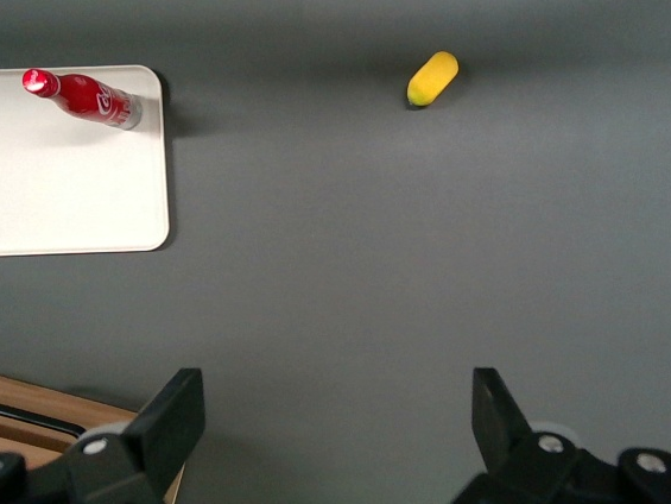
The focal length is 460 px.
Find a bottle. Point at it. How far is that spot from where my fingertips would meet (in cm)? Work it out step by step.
Where the fingertips would meet: pixel (333, 376), depth ≈ 15.5 cm
Bottle: pixel (83, 96), depth ≈ 52.8 cm
Ahead = object depth − fingertip depth = 52.8 − 15.5 = 37.3 cm
Right of the fingertips ≈ -31.4 cm
Down from the fingertips ≈ -19.6 cm
Distance = √(ahead² + right² + down²) = √(37.3² + (-31.4)² + (-19.6)²) = 52.5 cm
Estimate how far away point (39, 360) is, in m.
0.680
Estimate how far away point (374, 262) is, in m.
0.681
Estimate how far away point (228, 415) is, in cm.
69.0
